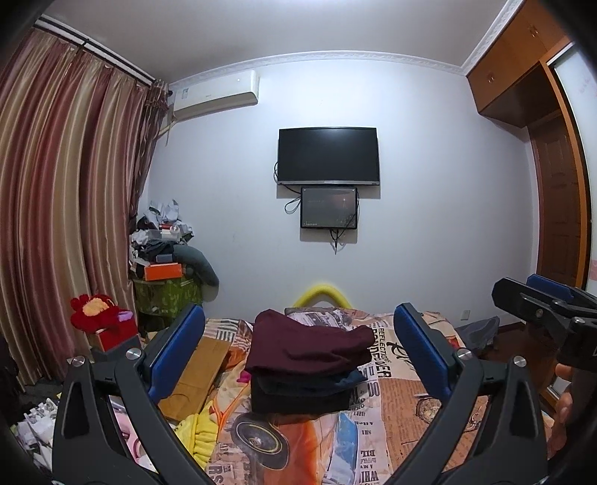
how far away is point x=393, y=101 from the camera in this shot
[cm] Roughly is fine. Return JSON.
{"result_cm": 148}
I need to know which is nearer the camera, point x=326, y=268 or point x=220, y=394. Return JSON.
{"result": "point x=220, y=394"}
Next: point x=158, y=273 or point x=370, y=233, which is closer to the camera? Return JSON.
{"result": "point x=158, y=273"}
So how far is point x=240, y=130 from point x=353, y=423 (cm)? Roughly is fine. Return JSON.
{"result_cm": 194}
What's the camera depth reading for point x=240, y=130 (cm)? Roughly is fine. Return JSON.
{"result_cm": 169}
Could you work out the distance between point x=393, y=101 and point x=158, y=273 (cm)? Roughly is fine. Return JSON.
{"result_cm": 215}
